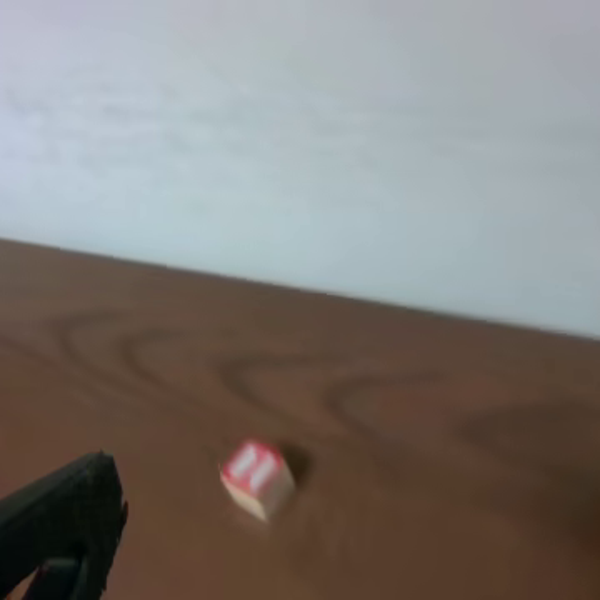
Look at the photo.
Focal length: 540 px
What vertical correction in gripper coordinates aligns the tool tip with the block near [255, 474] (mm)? Move the gripper 166mm down.
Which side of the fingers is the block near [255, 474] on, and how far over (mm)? Best guess: 75mm to the left.
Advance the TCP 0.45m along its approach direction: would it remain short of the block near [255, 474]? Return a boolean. false
